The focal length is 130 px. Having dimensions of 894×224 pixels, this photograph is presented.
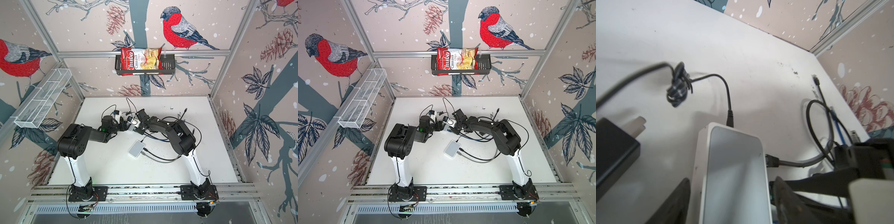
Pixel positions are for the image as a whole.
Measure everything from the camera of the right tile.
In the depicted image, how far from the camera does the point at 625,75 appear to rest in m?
0.112

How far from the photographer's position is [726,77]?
20.2cm

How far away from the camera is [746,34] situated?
1.037 feet

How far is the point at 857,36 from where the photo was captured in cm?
61.1

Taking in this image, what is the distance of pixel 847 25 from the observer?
2.024 ft

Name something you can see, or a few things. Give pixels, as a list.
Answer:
- white switch (735, 166)
- bundled cord (677, 86)

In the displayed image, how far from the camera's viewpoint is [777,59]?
0.363m

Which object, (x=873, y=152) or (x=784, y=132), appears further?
(x=784, y=132)

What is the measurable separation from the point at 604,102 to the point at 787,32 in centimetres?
58.8

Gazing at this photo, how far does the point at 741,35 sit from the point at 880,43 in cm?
61.1

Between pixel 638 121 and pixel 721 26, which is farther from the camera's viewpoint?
pixel 721 26

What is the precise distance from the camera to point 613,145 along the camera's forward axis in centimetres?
6.5

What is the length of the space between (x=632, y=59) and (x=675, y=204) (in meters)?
0.138

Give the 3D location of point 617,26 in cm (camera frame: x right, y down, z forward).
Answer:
(-14.1, -8.8, 12.6)

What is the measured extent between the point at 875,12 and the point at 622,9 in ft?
2.735

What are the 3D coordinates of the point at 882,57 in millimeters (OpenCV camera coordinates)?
(539, -204, 569)

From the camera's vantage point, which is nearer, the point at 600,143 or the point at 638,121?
the point at 600,143

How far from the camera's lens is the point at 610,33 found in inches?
4.68
